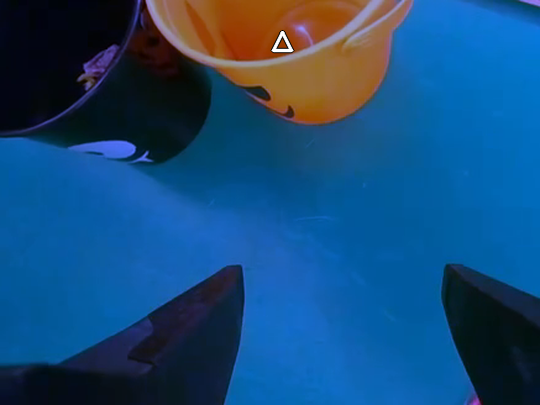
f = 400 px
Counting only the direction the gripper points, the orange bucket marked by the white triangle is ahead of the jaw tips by 25.0 cm.
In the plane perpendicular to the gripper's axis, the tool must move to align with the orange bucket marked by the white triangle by 3.5 cm to the left and 7.2 cm up.
